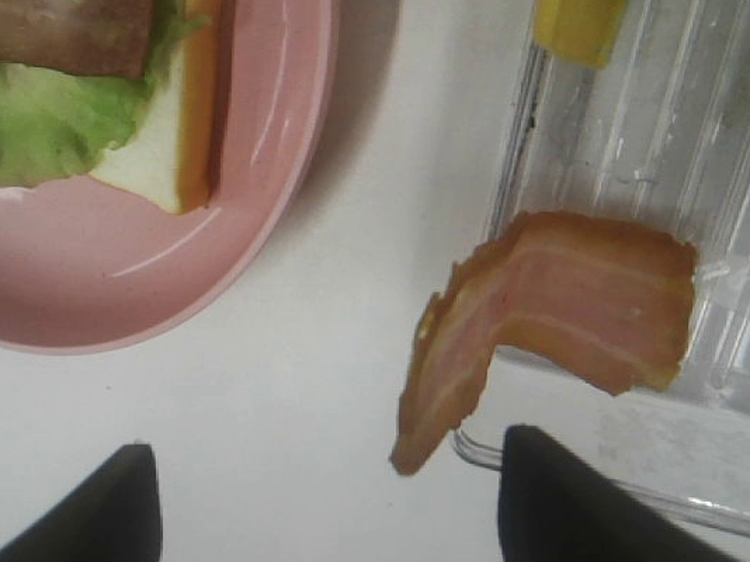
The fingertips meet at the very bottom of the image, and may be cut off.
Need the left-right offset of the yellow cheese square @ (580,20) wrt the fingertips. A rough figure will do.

right by 2in

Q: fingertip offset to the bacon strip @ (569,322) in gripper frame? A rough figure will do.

right by 3in, up by 0in and forward by 3in

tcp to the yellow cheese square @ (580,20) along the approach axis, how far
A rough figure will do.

3in

